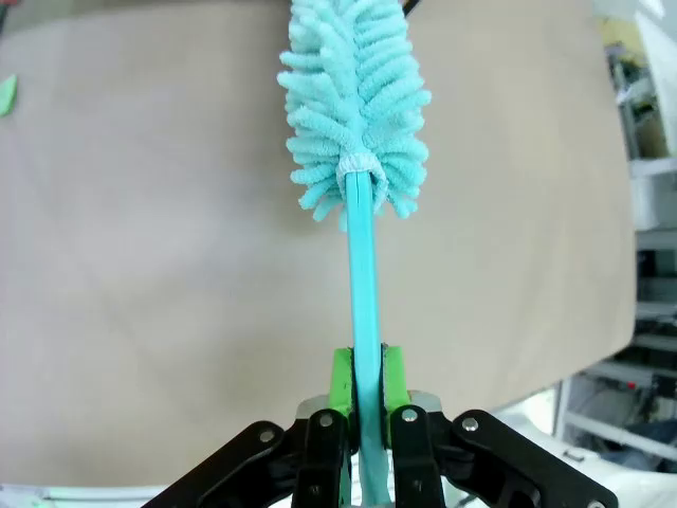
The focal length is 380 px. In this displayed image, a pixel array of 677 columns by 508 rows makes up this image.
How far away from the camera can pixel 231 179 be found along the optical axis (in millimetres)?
285

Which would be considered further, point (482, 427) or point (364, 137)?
point (364, 137)

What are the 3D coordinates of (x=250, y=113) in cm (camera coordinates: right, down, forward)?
(-7.5, -11.8, 28.8)

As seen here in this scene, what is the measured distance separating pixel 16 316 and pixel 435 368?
37.6 cm

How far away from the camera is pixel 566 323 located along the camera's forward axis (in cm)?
41.5

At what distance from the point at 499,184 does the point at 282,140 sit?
0.736 ft

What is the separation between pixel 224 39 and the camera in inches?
10.93

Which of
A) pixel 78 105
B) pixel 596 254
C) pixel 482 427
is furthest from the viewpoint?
pixel 596 254

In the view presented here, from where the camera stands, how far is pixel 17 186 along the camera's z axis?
0.224m

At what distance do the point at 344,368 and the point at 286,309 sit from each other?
0.178 meters

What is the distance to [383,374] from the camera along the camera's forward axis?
12.6 centimetres

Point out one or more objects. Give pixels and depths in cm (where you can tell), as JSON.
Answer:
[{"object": "green scrap", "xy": [5, 94]}, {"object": "fluffy teal duster", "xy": [354, 106], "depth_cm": 14.0}]

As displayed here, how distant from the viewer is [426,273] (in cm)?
34.3

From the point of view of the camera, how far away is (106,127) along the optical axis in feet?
0.819

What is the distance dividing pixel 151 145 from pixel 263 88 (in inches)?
4.01

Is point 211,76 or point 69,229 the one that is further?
point 211,76

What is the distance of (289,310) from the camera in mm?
302

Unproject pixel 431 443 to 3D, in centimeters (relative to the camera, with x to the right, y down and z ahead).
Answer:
(2.3, 4.8, 9.0)
